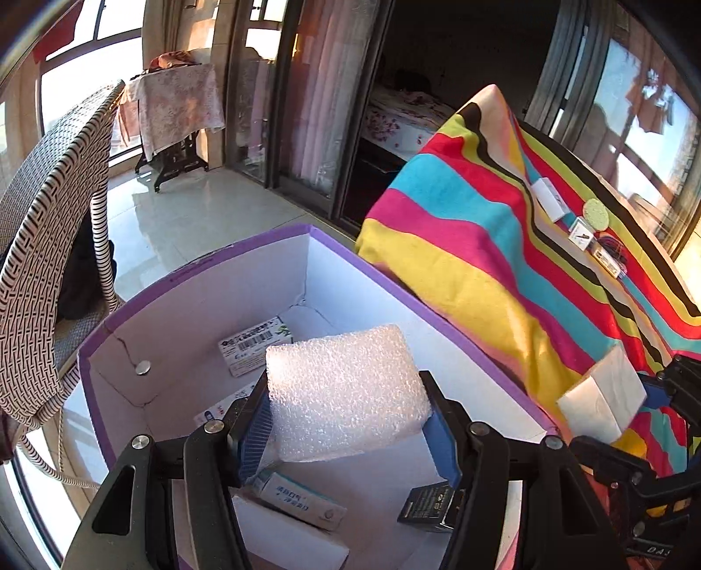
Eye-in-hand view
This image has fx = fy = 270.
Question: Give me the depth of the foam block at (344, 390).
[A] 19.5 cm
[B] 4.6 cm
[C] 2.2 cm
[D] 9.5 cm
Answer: D

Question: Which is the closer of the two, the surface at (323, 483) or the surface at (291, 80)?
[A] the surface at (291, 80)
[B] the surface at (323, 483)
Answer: B

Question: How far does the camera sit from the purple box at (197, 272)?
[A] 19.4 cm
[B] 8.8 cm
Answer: A

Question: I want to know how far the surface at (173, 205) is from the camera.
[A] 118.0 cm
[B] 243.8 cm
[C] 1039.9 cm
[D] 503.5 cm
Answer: A

